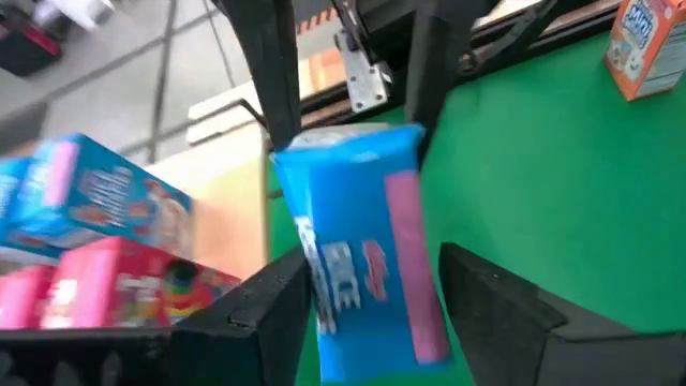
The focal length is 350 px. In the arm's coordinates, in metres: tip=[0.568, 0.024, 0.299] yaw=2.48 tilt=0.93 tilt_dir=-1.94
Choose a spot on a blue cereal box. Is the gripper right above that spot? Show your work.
Blue cereal box: at (91, 197)
Where the gripper would land: (378, 256)
Error right in the image ≈ -0.227 m
Error up in the image ≈ 0.088 m
Image right, in the arm's axes = (cos(yaw), sin(yaw)) = (cos(2.48), sin(2.48)) = (-0.789, 0.614)
Image up, in the arm's axes = (-sin(yaw), cos(yaw)) = (-0.614, -0.789)
Move = error right × image right + error up × image up = -0.227 × (-0.789, 0.614) + 0.088 × (-0.614, -0.789) = (0.125, -0.209) m
New position = tip + move = (0.568, 0.024) + (0.125, -0.209) = (0.693, -0.185) m
Distance to move = √(0.125² + (-0.209)²) = 0.244 m
Lined up (within 0.02 m)? 0.244 ≥ 0.02, so no
